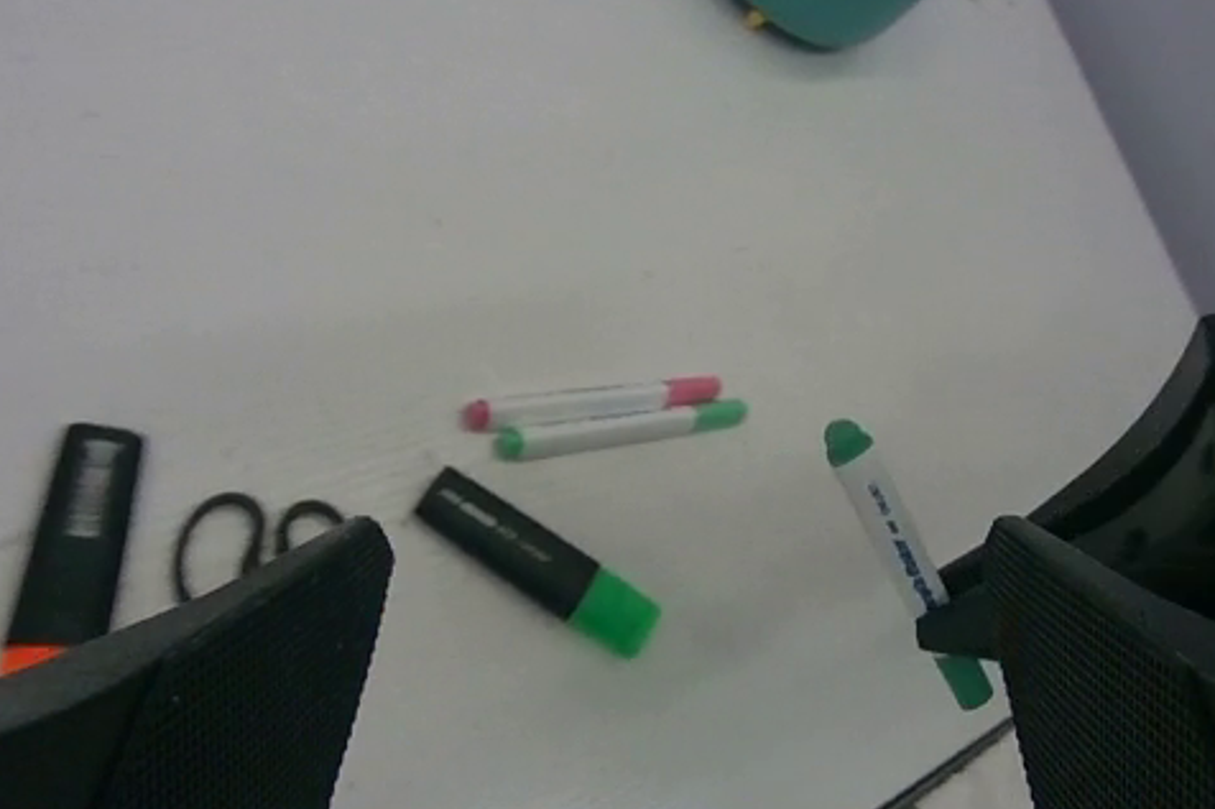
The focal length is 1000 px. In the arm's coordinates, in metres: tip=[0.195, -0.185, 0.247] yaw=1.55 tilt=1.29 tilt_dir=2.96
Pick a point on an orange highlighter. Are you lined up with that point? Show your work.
Orange highlighter: pixel (72, 542)
Where the gripper would land, going straight down: (356, 731)
Gap right in the picture: about -0.096 m
Gap up in the picture: about 0.049 m
Picture right, in the arm's axes = (cos(yaw), sin(yaw)) = (cos(1.55), sin(1.55)) = (0.021, 1.000)
Picture up, in the arm's axes = (-sin(yaw), cos(yaw)) = (-1.000, 0.021)
Move = gap right * picture right + gap up * picture up = -0.096 * (0.021, 1.000) + 0.049 * (-1.000, 0.021) = (-0.051, -0.095) m
Target = tip + move = (0.195, -0.185) + (-0.051, -0.095) = (0.144, -0.280) m
Length of the move = sqrt((-0.051)^2 + (-0.095)^2) = 0.108 m
Lined up (within 0.02 m)? 0.108 >= 0.02, so no
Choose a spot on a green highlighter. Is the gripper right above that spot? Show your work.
Green highlighter: pixel (532, 562)
Where the gripper would land, going straight down: (356, 731)
Gap right in the picture: about 0.054 m
Gap up in the picture: about 0.065 m
Picture right, in the arm's axes = (cos(yaw), sin(yaw)) = (cos(1.55), sin(1.55)) = (0.021, 1.000)
Picture up, in the arm's axes = (-sin(yaw), cos(yaw)) = (-1.000, 0.021)
Move = gap right * picture right + gap up * picture up = 0.054 * (0.021, 1.000) + 0.065 * (-1.000, 0.021) = (-0.064, 0.055) m
Target = tip + move = (0.195, -0.185) + (-0.064, 0.055) = (0.131, -0.130) m
Length of the move = sqrt((-0.064)^2 + 0.055^2) = 0.084 m
Lined up (within 0.02 m)? 0.084 >= 0.02, so no
